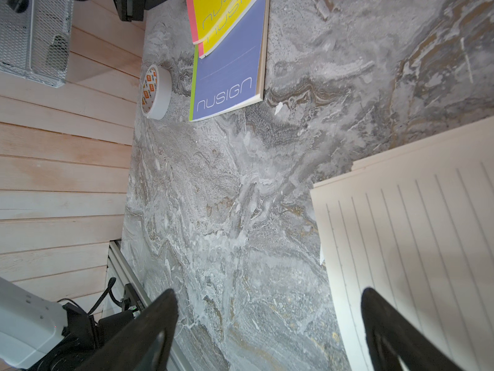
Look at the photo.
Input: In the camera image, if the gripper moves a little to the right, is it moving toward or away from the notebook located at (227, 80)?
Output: away from
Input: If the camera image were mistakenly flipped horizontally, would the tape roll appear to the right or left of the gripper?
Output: right
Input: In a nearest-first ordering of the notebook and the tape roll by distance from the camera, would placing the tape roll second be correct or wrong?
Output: correct
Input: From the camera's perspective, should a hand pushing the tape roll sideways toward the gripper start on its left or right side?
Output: left
